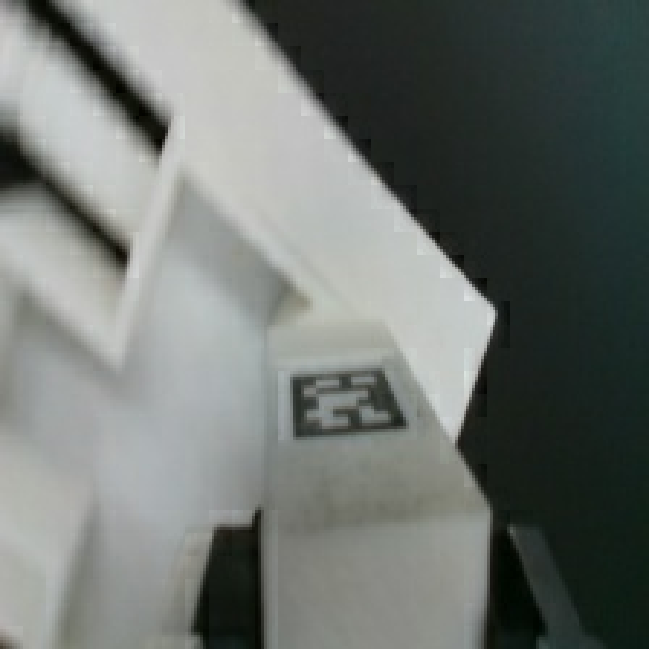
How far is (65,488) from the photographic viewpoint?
0.140 meters

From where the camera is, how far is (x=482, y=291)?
159 mm

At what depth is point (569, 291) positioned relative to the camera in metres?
0.165

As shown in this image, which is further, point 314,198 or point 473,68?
point 473,68

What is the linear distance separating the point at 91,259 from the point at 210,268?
0.033 metres

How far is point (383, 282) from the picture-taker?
123mm

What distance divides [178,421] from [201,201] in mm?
40

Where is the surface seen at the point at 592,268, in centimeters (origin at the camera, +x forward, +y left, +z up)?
(16.6, -9.5, 1.0)

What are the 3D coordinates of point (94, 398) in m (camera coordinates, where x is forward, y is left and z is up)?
(0.141, 0.072, -0.014)

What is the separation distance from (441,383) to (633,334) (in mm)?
91

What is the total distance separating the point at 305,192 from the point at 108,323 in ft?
0.183

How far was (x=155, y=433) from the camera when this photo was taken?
0.146 meters

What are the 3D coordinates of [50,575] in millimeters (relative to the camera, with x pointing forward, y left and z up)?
(119, 72, -37)

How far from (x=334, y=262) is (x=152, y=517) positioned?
79 millimetres

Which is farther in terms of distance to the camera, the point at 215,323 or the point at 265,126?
the point at 215,323

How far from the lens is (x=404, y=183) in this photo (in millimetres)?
151

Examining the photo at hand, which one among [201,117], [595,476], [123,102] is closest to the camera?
[201,117]

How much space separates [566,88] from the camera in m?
0.156

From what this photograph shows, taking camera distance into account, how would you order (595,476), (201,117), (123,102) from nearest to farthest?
(201,117) < (123,102) < (595,476)

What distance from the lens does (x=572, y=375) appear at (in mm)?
169

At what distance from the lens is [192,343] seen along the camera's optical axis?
0.473ft

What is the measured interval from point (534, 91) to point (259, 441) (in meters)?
0.113

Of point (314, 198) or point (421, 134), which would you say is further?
point (421, 134)
